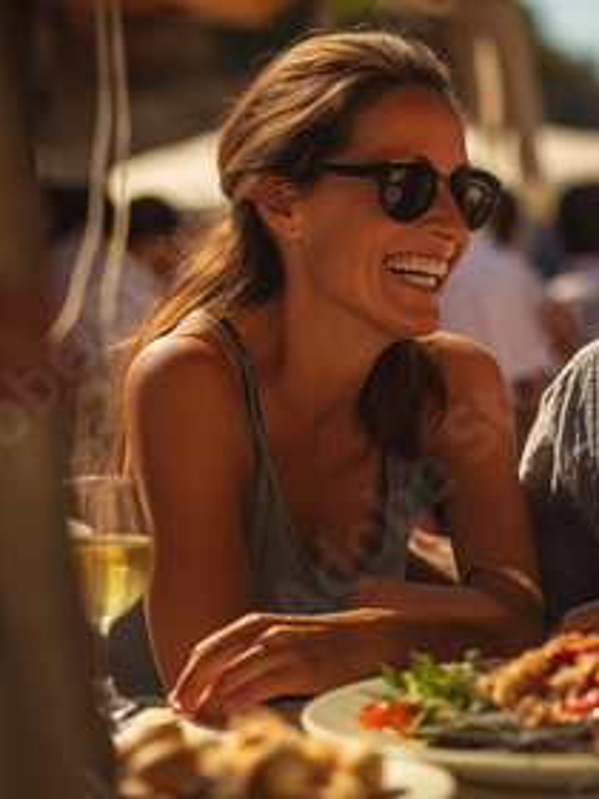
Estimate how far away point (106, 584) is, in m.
1.772
